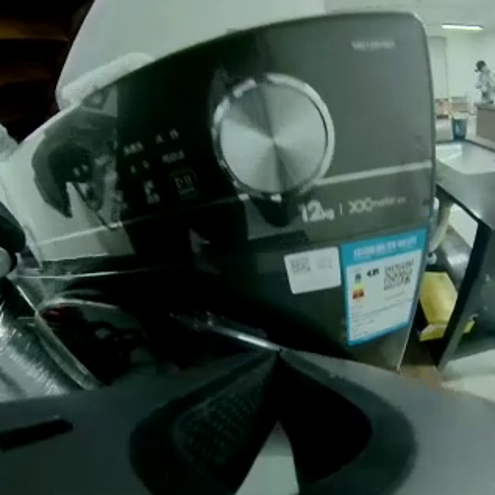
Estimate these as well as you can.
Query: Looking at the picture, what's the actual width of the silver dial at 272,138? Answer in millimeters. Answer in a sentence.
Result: The silver dial at 272,138 is roughly 61 mm across.
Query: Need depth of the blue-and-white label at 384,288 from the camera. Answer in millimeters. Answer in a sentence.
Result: The z-distance from the camera to the blue-and-white label at 384,288 is 183 mm.
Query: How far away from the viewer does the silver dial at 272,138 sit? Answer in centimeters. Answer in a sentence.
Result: Relative to the camera, the silver dial at 272,138 sits at a depth of 11.6 cm.
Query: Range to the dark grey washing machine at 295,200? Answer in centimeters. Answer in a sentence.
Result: The dark grey washing machine at 295,200 sits 14.7 cm from the camera.
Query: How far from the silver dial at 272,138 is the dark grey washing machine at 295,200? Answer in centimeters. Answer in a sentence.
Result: The real-world distance between the dark grey washing machine at 295,200 and the silver dial at 272,138 is approximately 4.5 cm.
